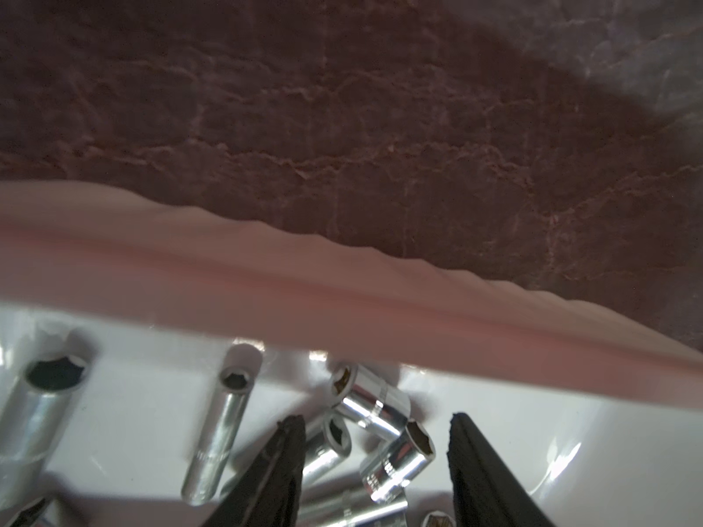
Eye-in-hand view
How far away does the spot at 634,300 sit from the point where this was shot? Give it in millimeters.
108 mm
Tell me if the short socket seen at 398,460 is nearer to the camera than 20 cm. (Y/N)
Y
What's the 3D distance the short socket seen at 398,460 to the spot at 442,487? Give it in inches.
1.7 in
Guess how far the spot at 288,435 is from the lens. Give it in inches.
3.4 in
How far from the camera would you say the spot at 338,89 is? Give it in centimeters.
8.1 cm
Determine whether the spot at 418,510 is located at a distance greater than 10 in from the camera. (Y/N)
N
